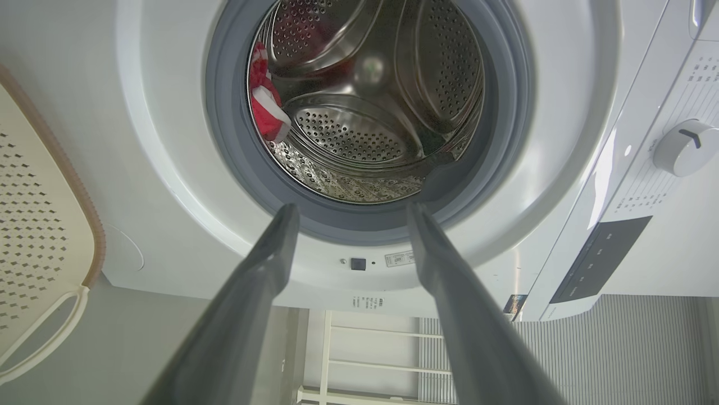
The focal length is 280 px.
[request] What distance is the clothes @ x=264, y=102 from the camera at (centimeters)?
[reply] 42.2 cm, roughly.
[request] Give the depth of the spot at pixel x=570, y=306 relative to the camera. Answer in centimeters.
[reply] It's 42.2 cm away.
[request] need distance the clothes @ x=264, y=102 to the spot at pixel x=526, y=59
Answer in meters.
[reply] The distance is about 0.344 m.
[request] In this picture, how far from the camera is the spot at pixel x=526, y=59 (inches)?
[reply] I'd say 10.1 in.
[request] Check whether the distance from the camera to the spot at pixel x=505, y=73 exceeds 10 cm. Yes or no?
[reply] Yes.
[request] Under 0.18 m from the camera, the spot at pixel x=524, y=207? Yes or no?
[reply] No.
